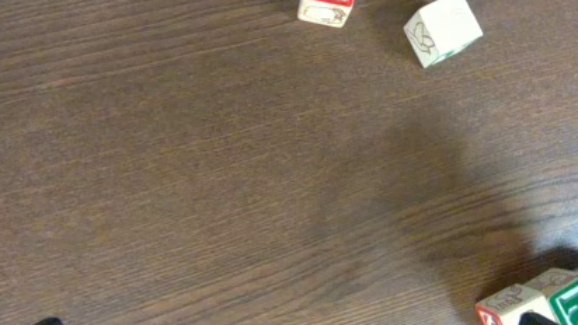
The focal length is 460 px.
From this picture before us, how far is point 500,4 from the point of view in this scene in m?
0.307

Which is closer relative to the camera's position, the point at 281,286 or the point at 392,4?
the point at 281,286

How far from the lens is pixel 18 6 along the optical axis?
0.285 meters

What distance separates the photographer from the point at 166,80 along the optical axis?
0.286 meters

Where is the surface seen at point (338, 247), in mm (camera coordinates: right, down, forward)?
(31, 53, 283)

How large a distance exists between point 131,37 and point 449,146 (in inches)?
8.41

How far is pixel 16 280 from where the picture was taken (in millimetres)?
268

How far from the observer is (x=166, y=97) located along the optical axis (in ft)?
0.936

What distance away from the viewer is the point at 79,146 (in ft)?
0.914

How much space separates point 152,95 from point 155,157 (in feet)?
0.126

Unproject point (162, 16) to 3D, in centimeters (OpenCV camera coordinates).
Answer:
(-8.0, -9.2, 29.0)

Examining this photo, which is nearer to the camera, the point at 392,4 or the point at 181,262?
the point at 181,262

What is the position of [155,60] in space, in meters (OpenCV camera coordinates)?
(-0.083, -0.063, 0.287)

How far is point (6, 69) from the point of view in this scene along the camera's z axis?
0.280m

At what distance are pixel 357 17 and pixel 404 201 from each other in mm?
123

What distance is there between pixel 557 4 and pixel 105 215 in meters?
0.327

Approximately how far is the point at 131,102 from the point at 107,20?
0.054m

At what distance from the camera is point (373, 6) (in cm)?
30.1

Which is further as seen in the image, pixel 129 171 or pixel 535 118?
pixel 535 118

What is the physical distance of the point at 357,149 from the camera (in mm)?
290

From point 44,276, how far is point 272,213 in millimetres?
141
